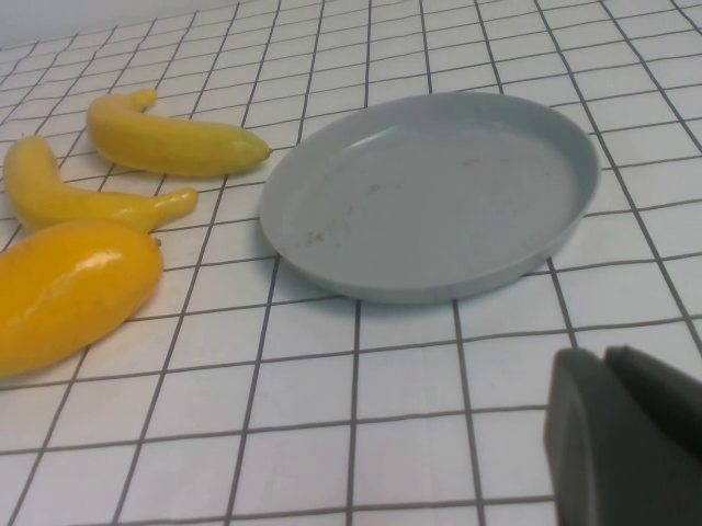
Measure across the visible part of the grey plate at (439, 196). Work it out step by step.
Physical size ≈ 18.4 cm
Edge pixels: (262, 230), (599, 167)
Size in pixels = √((599 − 262)² + (230 − 167)²) = 343 px
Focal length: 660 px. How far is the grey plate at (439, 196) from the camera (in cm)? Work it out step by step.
Depth = focal length × physical size ÷ size in pixels = 660 × 18.4 ÷ 343 = 35.4 cm
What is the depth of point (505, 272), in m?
0.32
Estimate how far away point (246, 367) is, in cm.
32.1
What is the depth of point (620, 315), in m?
0.30
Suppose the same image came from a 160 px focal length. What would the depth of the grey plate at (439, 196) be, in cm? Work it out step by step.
Depth = focal length × physical size ÷ size in pixels = 160 × 18.4 ÷ 343 = 8.6 cm
